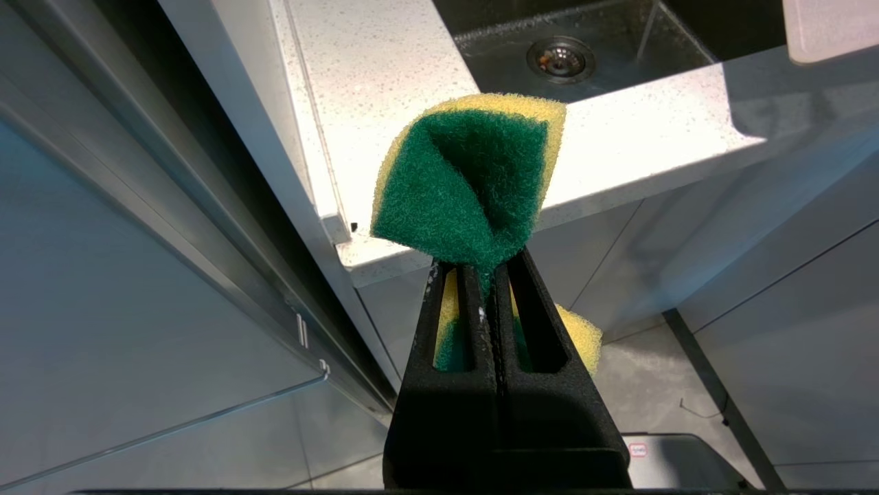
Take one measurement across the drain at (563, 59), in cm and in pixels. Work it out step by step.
True span ~ 12.0 cm
Opposite edges: (527, 59), (595, 59)
Span in the image = 595 - 527 = 68 px
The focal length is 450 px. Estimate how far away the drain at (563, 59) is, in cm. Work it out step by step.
Distance from the camera = focal length * true span / span in the image = 450 * 12.0 / 68 = 79.4 cm
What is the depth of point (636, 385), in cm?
114.3
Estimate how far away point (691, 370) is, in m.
1.155
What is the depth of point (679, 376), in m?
1.150
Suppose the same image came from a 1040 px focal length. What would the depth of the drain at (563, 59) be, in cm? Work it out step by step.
Distance from the camera = focal length * true span / span in the image = 1040 * 12.0 / 68 = 183.5 cm
